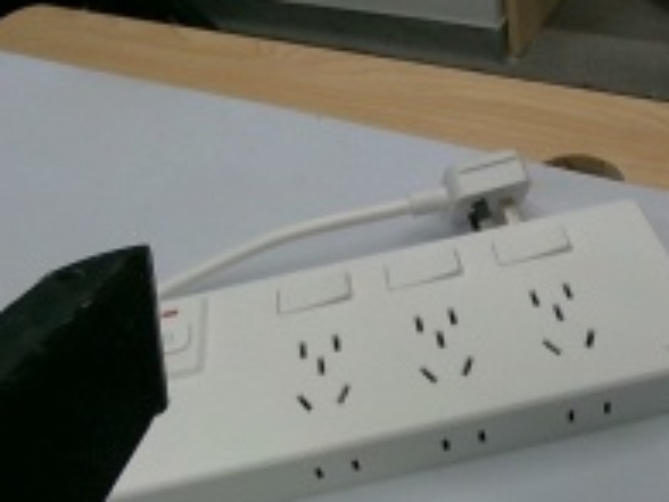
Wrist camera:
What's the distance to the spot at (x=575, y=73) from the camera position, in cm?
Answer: 149.6
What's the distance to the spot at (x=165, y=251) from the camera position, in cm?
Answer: 37.5
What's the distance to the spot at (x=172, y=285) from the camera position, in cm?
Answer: 33.6
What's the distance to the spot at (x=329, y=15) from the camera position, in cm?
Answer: 175.1
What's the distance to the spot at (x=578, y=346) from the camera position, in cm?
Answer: 25.1
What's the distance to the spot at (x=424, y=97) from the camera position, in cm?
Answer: 46.2
